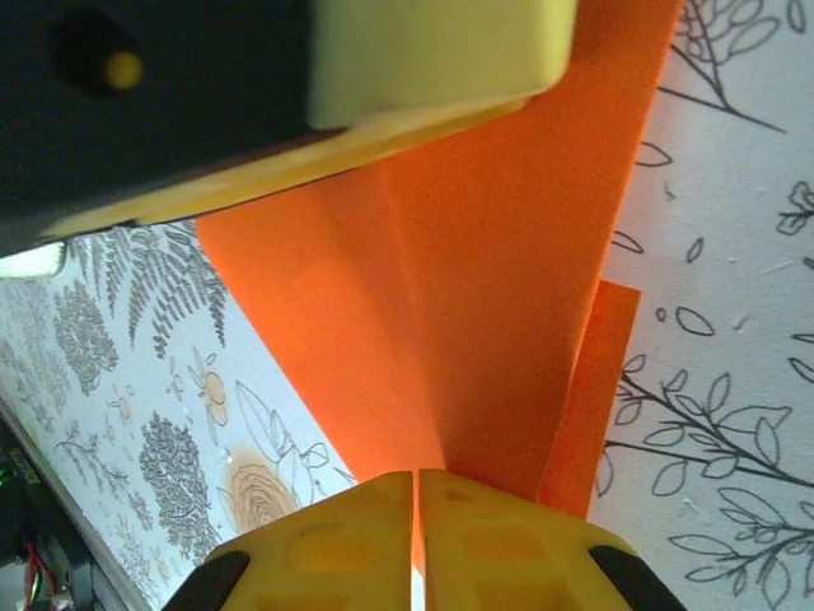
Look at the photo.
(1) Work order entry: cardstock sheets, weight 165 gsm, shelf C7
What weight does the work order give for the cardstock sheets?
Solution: The cardstock sheets are listed at 165 gsm.
(2) What's the left-right, up-down, front-back correction to get the jaws on the paper at pixel 509,293 (centimeters)? Use a full sentence.
Solution: Expressed in the hand's own frame, the displacement to the paper at pixel 509,293 is 1.5 centimetres to the right, 3.9 centimetres up and 0.4 centimetres forward.
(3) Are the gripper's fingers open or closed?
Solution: Almost fully closed
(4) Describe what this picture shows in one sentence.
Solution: Two yellow gripper fingers point at an orange, paper-like sheet on a white surface printed with plant drawings, with a blurry black and yellow object at the top.
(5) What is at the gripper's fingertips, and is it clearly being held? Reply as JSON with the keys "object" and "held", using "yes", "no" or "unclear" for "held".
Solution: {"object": "orange paper-like sheet", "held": "unclear"}
